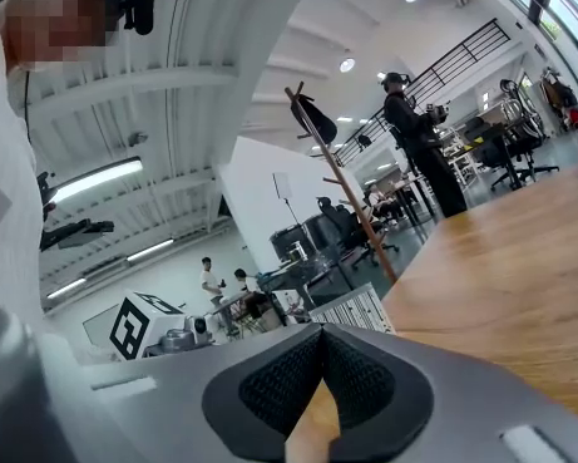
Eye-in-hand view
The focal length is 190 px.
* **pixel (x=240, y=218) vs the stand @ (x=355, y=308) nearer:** the stand @ (x=355, y=308)
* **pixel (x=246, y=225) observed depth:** 2.93 metres
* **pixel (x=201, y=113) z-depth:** 2.04 metres
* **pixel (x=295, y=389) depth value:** 0.07 metres
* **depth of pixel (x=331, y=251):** 1.60 metres
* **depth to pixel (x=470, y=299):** 0.22 metres
